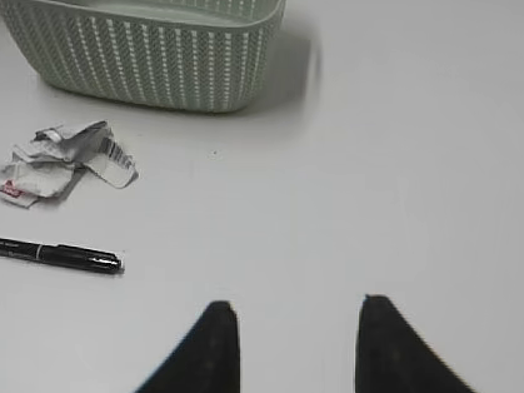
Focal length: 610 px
Q: My fingers vs the black pen at (10, 248): how far apart, left to right? No need to be exact.
A: 17 cm to the left
Q: How much more must the gripper move forward for its fingers to be level with the black pen at (10, 248)? No need to be exact.
A: 24 cm
